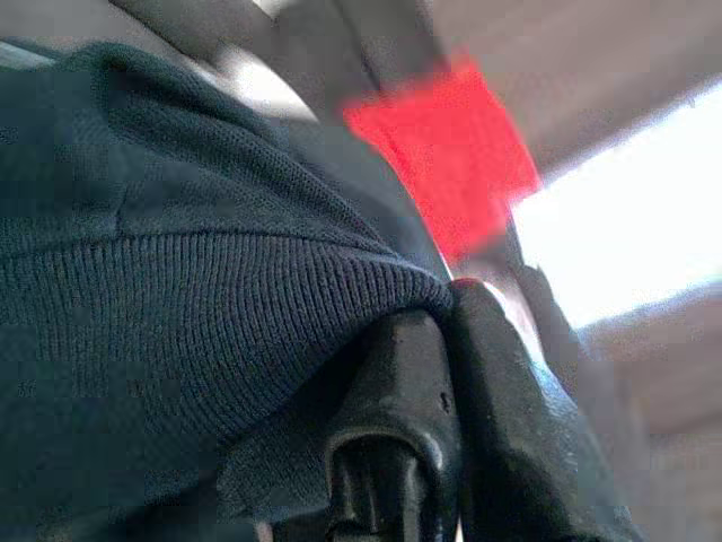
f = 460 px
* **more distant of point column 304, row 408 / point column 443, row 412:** point column 304, row 408
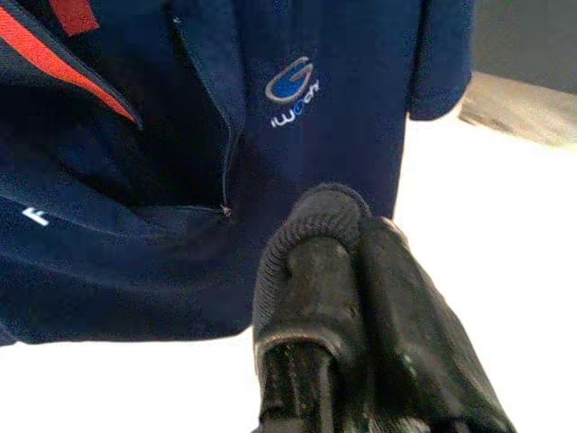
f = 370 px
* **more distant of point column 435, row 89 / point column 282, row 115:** point column 435, row 89
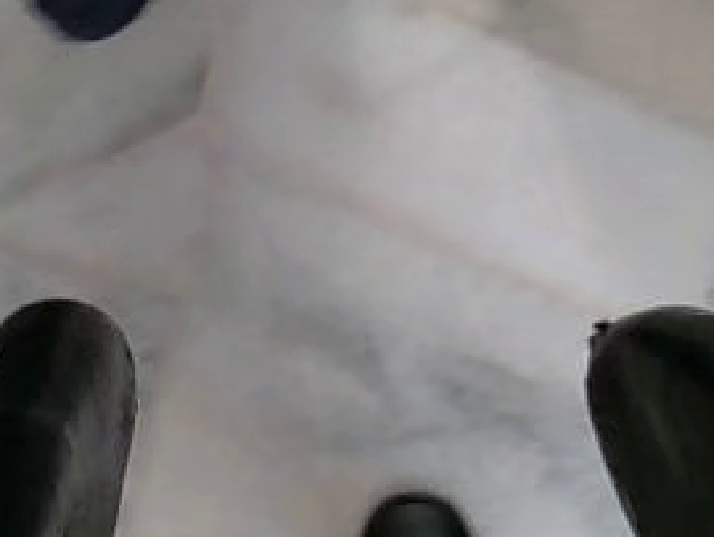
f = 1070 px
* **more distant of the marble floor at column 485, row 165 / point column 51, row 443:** the marble floor at column 485, row 165
